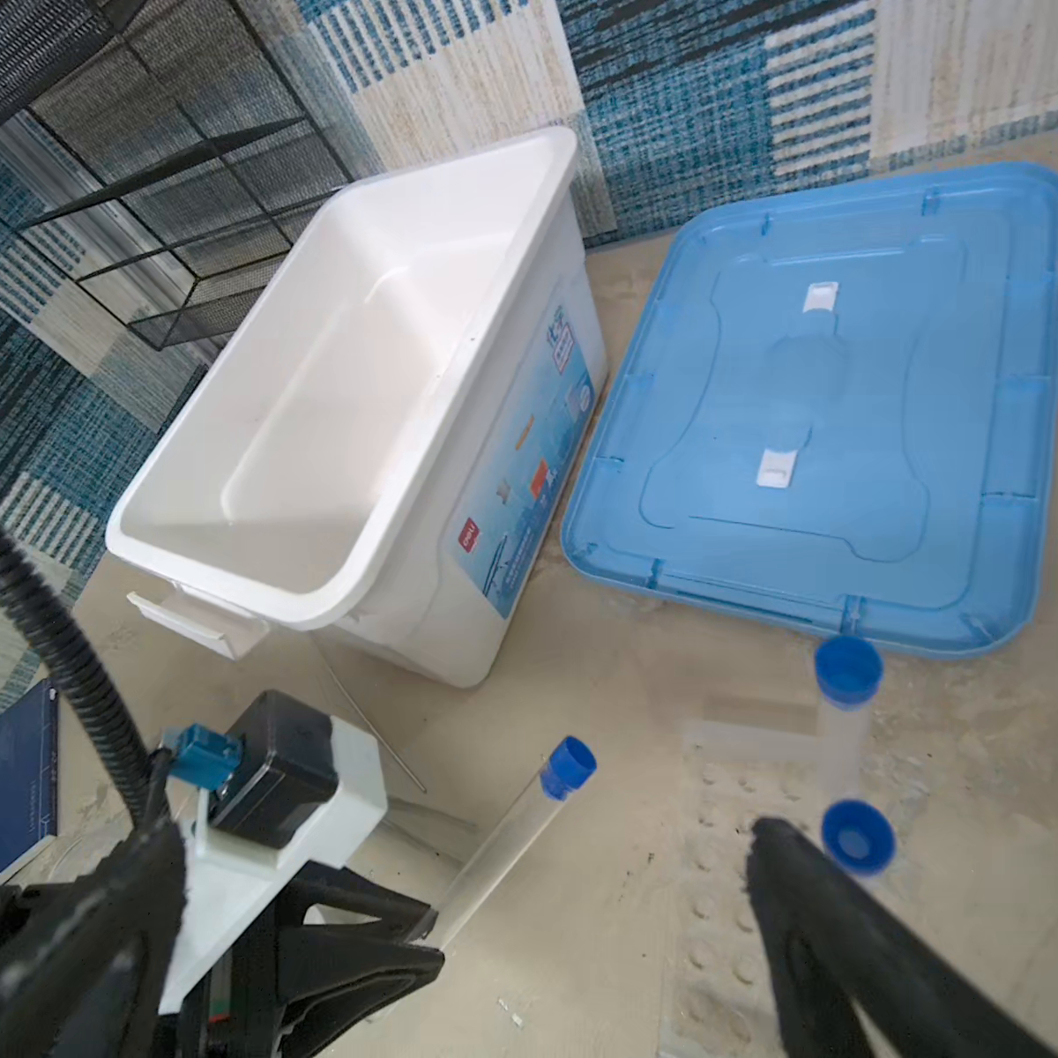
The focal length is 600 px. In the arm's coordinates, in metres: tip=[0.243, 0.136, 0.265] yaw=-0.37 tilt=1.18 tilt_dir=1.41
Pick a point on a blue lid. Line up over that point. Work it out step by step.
Blue lid: at (815, 479)
Spot straight below the gripper: (714, 964)
Gap right in the image: about 0.117 m
Gap up in the image: about 0.220 m
Image right, in the arm's axes = (cos(yaw), sin(yaw)) = (cos(-0.37), sin(-0.37)) = (0.932, -0.362)
Image up, in the arm's axes = (-sin(yaw), cos(yaw)) = (0.362, 0.932)
Move = gap right * image right + gap up * image up = 0.117 * (0.932, -0.362) + 0.220 * (0.362, 0.932) = (0.189, 0.163) m
New position = tip + move = (0.243, 0.136) + (0.189, 0.163) = (0.432, 0.299) m
Length of the move = sqrt(0.189^2 + 0.163^2) = 0.250 m
Already lined up (within 0.02 m)? 0.250 >= 0.02, so no
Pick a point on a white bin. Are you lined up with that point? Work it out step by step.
White bin: at (345, 494)
Spot straight below the gripper: (714, 964)
Gap right in the image: about -0.216 m
Gap up in the image: about 0.316 m
Image right, in the arm's axes = (cos(yaw), sin(yaw)) = (cos(-0.37), sin(-0.37)) = (0.932, -0.362)
Image up, in the arm's axes = (-sin(yaw), cos(yaw)) = (0.362, 0.932)
Move = gap right * image right + gap up * image up = -0.216 * (0.932, -0.362) + 0.316 * (0.362, 0.932) = (-0.087, 0.373) m
New position = tip + move = (0.243, 0.136) + (-0.087, 0.373) = (0.156, 0.509) m
Length of the move = sqrt((-0.087)^2 + 0.373^2) = 0.383 m
Lined up (within 0.02 m)? 0.383 >= 0.02, so no
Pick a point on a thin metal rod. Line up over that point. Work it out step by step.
Thin metal rod: at (427, 787)
Spot straight below the gripper: (714, 964)
Gap right in the image: about -0.153 m
Gap up in the image: about 0.094 m
Image right, in the arm's axes = (cos(yaw), sin(yaw)) = (cos(-0.37), sin(-0.37)) = (0.932, -0.362)
Image up, in the arm's axes = (-sin(yaw), cos(yaw)) = (0.362, 0.932)
Move = gap right * image right + gap up * image up = -0.153 * (0.932, -0.362) + 0.094 * (0.362, 0.932) = (-0.109, 0.143) m
New position = tip + move = (0.243, 0.136) + (-0.109, 0.143) = (0.134, 0.279) m
Length of the move = sqrt((-0.109)^2 + 0.143^2) = 0.180 m
Already lined up (within 0.02 m)? 0.180 >= 0.02, so no
